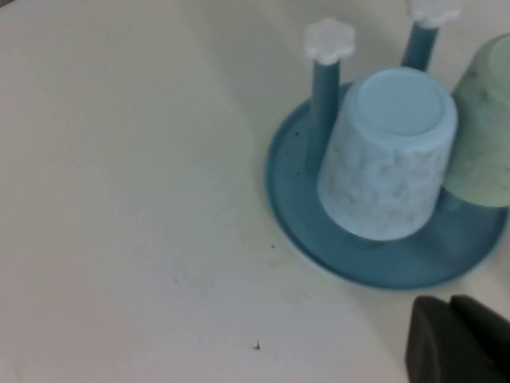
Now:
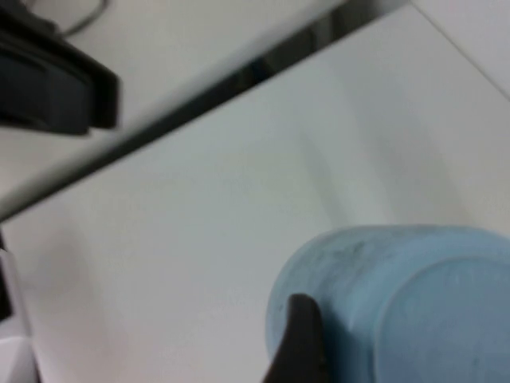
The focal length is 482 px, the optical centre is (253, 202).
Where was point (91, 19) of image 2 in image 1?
out of view
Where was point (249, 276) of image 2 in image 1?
[152, 110]
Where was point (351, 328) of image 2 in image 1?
moved
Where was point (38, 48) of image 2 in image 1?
moved
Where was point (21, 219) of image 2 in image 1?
out of view
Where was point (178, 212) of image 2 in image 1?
[61, 61]
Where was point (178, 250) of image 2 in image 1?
[63, 97]
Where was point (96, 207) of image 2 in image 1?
out of view
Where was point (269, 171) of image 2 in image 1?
[164, 11]
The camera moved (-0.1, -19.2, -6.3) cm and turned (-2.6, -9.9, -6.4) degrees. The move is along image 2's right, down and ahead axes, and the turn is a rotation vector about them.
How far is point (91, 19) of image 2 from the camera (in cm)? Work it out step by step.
In image 1: out of view, so can't triangulate
Estimated depth ≈ 73.1 cm
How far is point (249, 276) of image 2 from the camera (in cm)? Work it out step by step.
In image 1: (152, 110)
Lens distortion: small
Corrected for the turn = (152, 110) rotated by (2.6, 9.9, 6.4) degrees = (248, 83)
Parallax in y = 83 - 276 = -193 px
Pixels from centre = 83 - 202 = -119 px
Depth = (focal length * move down - pixels from centre * move ahead) / parallax = (482 * (-19.2) - (-119) * (-6.3)) / (-193) = (-9254.4 - 749.7) / (-193) = -10004.1 / (-193) = 51.8 cm
